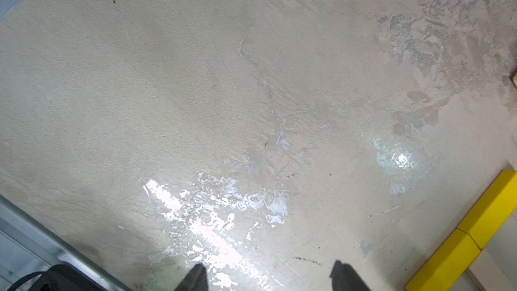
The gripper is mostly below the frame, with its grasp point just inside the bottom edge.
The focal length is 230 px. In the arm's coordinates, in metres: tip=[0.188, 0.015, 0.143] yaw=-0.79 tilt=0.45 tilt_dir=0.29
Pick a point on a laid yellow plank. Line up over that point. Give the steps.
Laid yellow plank: at (508, 189)
Spot straight below the gripper: (248, 192)
Error right in the picture ≈ 0.296 m
Error up in the picture ≈ -0.009 m
Picture right, in the arm's axes = (cos(yaw), sin(yaw)) = (cos(-0.79), sin(-0.79)) = (0.704, -0.710)
Picture up, in the arm's axes = (-sin(yaw), cos(yaw)) = (0.710, 0.704)
Move = error right × picture right + error up × picture up = 0.296 × (0.704, -0.710) + (-0.009) × (0.710, 0.704) = (0.202, -0.216) m
Goal = tip + move = (0.188, 0.015) + (0.202, -0.216) = (0.390, -0.201) m
Distance to move = √(0.202² + (-0.216)²) = 0.296 m
Already lined up (within 0.02 m)? 0.296 ≥ 0.02, so no
